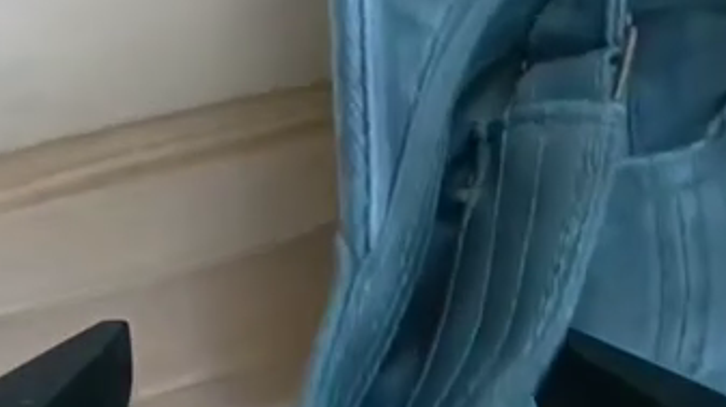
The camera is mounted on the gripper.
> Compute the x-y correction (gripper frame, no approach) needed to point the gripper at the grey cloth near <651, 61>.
right: 6.6 cm and up: 4.1 cm
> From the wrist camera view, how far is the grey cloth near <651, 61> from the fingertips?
9.2 cm
